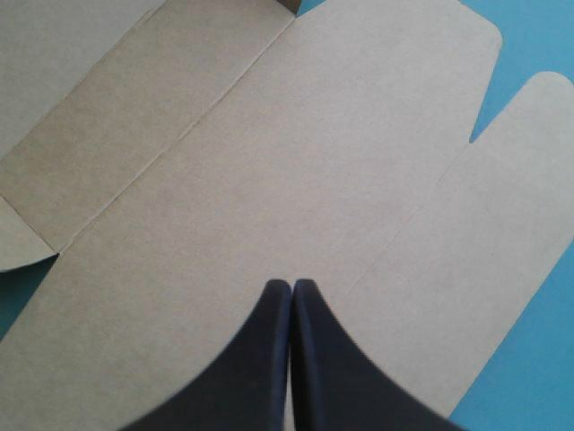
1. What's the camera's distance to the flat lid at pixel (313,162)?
40.3 centimetres
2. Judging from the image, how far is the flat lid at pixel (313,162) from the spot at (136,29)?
23.4 centimetres
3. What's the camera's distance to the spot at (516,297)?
36.0 centimetres
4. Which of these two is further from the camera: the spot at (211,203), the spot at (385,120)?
The spot at (385,120)
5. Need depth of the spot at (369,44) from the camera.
48.1 centimetres
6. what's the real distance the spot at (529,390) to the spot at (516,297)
6.9 centimetres
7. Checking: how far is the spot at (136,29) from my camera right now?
46.0 centimetres
